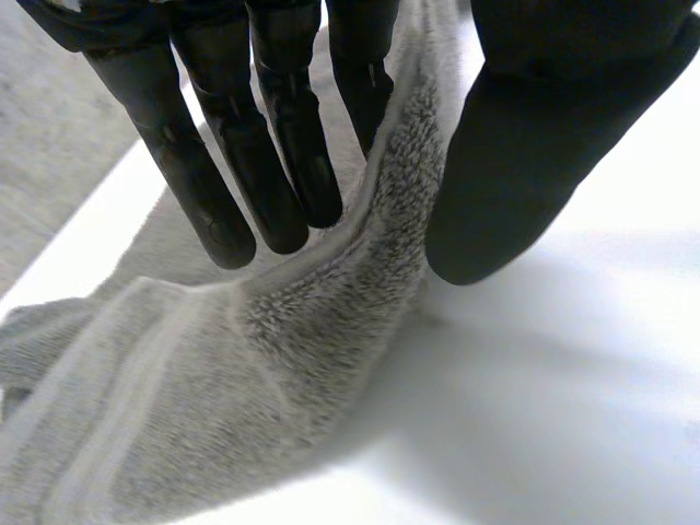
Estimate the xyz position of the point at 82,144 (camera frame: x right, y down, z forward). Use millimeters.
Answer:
(-421, -190, 667)

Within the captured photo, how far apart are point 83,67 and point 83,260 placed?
12.84 inches

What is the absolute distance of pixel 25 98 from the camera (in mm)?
611

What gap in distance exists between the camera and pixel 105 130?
2.263 feet

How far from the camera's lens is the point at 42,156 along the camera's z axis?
24.80 inches

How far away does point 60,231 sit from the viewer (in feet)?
2.128

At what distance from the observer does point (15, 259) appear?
0.615 meters

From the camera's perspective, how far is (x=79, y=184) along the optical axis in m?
0.668

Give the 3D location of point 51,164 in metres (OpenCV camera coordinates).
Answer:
(-0.450, -0.153, 0.640)

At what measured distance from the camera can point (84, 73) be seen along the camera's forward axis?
663 mm

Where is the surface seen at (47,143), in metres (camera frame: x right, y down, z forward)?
(-0.452, -0.182, 0.633)

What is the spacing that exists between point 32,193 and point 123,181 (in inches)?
4.91

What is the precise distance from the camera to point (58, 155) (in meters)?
0.645

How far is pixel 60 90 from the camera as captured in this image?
640mm

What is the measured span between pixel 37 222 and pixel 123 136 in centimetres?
19.1
